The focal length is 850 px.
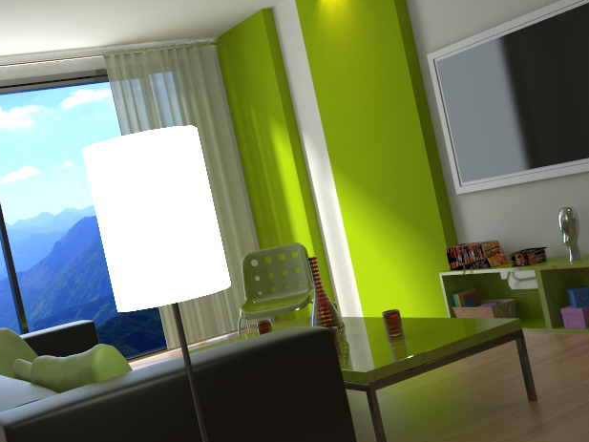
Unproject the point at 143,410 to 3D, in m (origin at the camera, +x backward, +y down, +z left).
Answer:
(-2.24, 0.51, 0.40)

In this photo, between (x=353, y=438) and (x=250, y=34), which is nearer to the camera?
(x=353, y=438)

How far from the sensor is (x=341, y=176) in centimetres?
651

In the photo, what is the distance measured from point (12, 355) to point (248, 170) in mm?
3866

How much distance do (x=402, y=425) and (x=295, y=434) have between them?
124 cm

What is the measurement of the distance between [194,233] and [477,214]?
12.6ft

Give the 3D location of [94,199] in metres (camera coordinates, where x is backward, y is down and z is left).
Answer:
(-1.98, -0.05, 0.47)

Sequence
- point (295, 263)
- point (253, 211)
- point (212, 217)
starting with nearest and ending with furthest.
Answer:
1. point (212, 217)
2. point (295, 263)
3. point (253, 211)

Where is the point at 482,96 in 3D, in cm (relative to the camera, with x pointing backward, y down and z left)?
(-525, -76, -114)

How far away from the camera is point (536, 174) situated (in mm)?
5019

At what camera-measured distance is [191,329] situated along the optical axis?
7.21m

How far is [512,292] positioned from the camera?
536 centimetres

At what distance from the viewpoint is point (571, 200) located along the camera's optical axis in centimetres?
489

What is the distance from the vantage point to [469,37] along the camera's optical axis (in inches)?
207

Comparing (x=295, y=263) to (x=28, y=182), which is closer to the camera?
(x=295, y=263)

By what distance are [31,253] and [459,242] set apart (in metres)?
8.63

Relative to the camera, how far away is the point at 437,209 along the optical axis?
568 cm

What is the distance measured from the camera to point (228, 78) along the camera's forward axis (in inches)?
302

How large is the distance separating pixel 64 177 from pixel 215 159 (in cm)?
606

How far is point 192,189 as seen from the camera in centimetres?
196

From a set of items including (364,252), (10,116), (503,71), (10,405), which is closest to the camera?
(10,405)

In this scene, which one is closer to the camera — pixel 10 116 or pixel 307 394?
pixel 307 394

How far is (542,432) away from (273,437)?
47.6 inches
